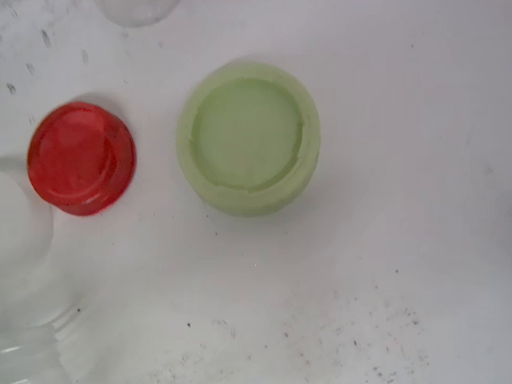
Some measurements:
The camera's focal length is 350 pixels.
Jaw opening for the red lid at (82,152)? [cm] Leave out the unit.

6.4

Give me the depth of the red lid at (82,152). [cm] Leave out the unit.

20.6

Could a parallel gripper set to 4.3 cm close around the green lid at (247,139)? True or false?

False.

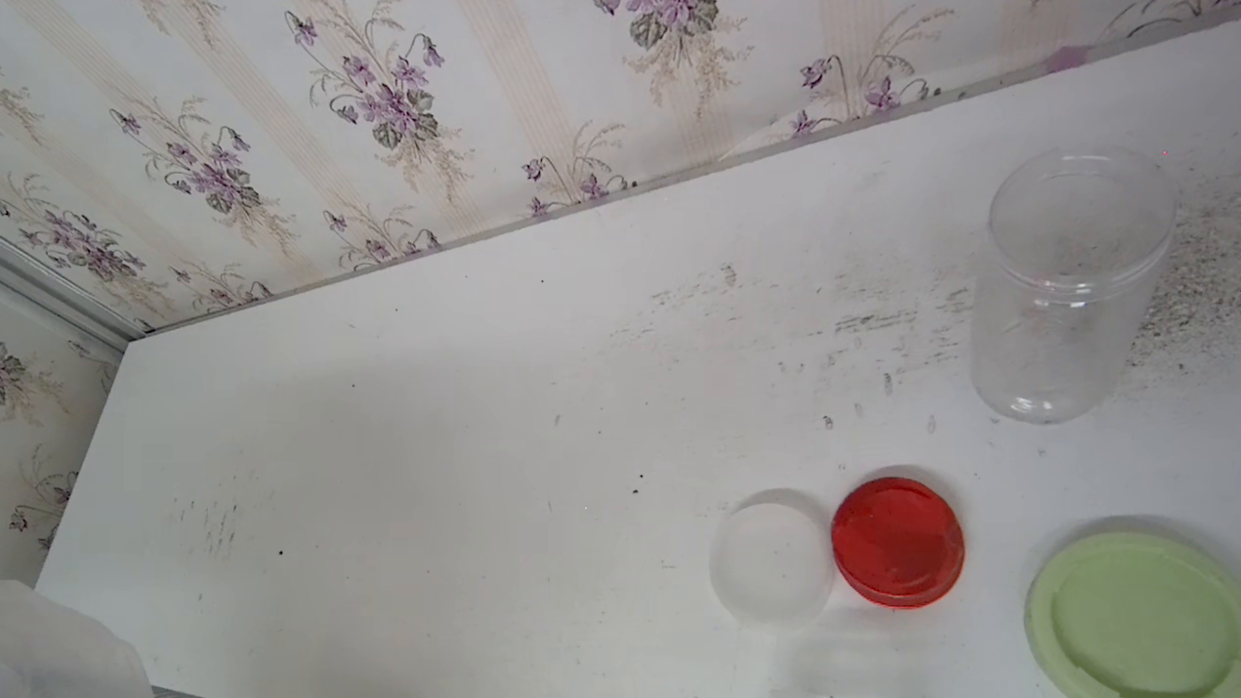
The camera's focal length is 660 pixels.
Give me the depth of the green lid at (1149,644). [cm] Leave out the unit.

28.9

